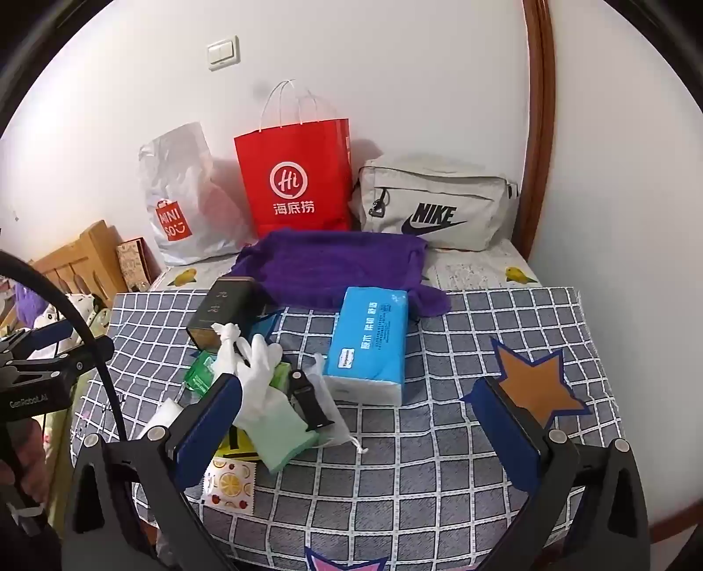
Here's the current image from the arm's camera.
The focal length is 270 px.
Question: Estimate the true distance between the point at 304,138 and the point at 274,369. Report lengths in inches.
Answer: 16.8 inches

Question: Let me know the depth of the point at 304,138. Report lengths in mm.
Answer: 458 millimetres

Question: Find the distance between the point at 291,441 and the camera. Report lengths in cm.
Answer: 24.7 centimetres

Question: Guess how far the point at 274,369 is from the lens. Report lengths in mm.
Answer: 309 millimetres

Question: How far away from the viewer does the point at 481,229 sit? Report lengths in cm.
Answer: 53.6 centimetres

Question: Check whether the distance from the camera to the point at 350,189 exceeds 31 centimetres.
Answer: Yes

